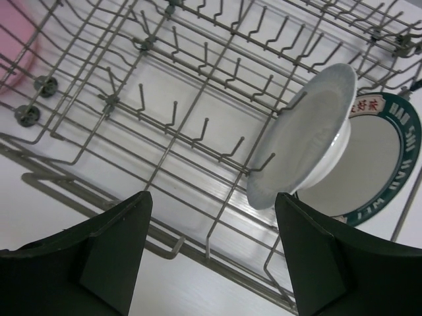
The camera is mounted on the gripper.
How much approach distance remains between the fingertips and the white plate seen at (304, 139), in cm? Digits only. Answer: 11.1
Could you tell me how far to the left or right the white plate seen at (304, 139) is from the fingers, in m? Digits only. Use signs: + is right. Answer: 0.096
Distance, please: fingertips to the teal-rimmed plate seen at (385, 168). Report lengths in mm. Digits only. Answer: 194
